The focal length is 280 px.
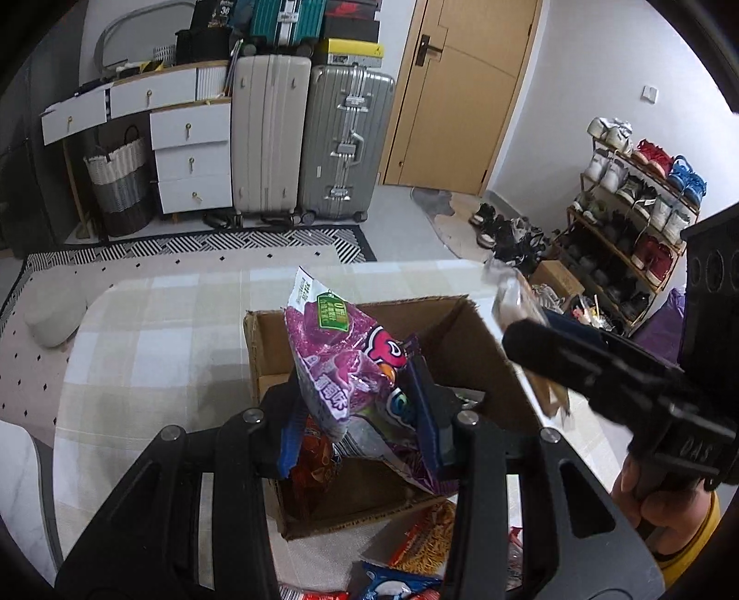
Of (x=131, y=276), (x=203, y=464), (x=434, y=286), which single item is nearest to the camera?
(x=203, y=464)

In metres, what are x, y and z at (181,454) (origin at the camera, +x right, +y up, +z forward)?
(-0.050, -0.045, 0.058)

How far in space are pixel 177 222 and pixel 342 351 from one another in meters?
1.534

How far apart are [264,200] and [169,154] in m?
0.534

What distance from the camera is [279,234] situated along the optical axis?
1.293 meters

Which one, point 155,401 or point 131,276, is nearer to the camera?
point 155,401

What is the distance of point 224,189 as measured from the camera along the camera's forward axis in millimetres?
1176

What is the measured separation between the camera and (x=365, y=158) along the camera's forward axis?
1.249 metres

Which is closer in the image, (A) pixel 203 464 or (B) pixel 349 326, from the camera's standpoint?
(A) pixel 203 464

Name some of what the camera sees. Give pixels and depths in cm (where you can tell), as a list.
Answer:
- open cardboard box (467, 342)
- purple snack bag (342, 365): 11.0 cm
- table (153, 323): 33.3 cm
- wooden door (462, 93): 172.0 cm
- shoe rack (638, 217)

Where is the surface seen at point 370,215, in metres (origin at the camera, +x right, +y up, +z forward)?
(0.046, 0.439, 1.619)

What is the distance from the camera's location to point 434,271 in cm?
54.7

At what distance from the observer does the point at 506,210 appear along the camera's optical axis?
2284 mm

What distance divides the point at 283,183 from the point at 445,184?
159.8cm

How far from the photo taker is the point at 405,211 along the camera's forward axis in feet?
5.816

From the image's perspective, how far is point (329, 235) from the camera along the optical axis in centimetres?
136.1

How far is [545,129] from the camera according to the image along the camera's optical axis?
177.3cm

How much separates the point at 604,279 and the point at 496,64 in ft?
5.997
